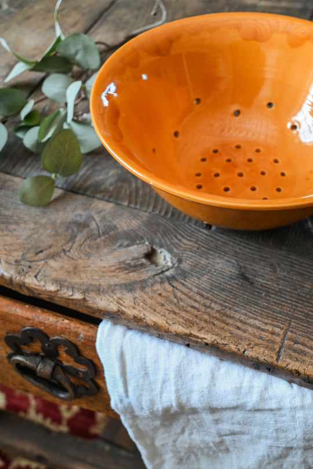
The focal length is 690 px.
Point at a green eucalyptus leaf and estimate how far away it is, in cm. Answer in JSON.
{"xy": [62, 153], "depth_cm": 62.8}
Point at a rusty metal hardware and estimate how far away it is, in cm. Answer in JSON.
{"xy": [51, 365], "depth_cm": 63.0}
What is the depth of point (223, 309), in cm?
54.9
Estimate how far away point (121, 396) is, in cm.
58.9
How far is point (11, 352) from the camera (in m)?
0.647
